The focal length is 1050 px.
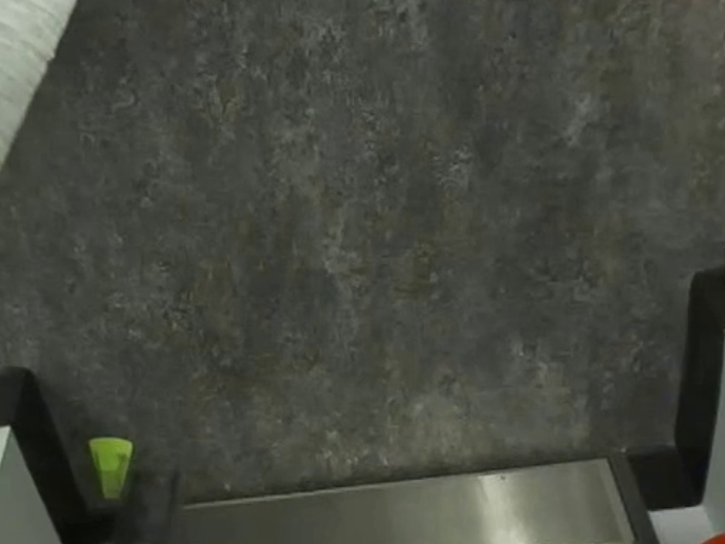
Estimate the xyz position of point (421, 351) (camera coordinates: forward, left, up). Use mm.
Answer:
(1656, -91, -127)

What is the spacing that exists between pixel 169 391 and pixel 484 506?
1.838 ft

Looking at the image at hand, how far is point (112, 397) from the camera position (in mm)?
1657

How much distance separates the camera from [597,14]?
4.500ft

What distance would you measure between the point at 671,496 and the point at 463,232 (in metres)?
0.574

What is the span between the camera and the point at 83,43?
132.3 centimetres

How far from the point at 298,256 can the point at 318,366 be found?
0.213 m

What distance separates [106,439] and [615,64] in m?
0.967

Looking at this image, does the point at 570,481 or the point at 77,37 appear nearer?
the point at 77,37

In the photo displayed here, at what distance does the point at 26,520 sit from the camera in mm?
1503

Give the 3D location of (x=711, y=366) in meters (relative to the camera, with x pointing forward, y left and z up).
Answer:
(1.593, -0.509, -0.142)

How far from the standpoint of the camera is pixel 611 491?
1744 millimetres

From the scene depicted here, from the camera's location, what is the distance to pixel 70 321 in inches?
61.61

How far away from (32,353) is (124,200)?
12.69 inches

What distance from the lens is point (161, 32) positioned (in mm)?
1327

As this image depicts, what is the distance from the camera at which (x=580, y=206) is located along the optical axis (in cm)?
153.0

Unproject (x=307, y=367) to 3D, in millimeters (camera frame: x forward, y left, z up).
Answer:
(1658, 88, -153)

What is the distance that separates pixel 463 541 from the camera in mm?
1698

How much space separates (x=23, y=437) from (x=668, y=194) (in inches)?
39.71
